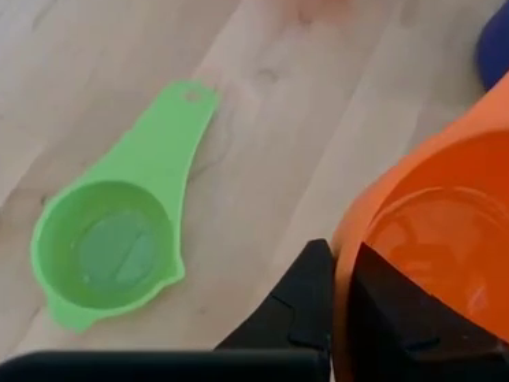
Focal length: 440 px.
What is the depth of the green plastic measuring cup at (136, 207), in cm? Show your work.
True size ≈ 5.9 cm
Opposite edges: (95, 165), (180, 252)
Size in pixels = √((180 − 95)² + (252 − 165)²) = 122 px
Distance = focal length × true size / size in pixels = 440 × 5.9 / 122 = 21.3 cm
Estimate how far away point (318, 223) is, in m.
0.259
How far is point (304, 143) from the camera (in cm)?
27.2
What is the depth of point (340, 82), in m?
0.287
